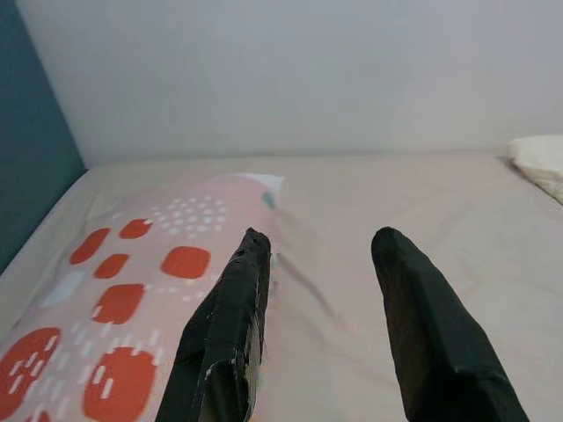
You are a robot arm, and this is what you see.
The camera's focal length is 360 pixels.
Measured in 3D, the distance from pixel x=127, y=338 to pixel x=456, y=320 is 15 in.
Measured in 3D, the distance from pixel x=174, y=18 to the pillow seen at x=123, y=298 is 27 in.
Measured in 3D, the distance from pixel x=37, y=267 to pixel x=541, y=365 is 35 in.
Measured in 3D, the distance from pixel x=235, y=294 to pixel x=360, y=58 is 36 in.
